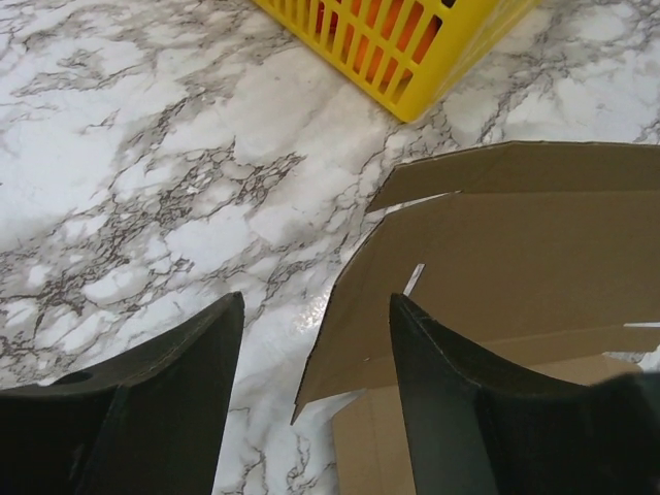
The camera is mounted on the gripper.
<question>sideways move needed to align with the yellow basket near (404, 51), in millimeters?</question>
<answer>Right: 58 mm.</answer>
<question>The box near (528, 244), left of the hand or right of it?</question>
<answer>Right.</answer>
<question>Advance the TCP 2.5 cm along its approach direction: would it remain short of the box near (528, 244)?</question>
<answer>Yes.</answer>
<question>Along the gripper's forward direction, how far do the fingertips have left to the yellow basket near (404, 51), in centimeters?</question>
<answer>Around 21.2 cm.</answer>
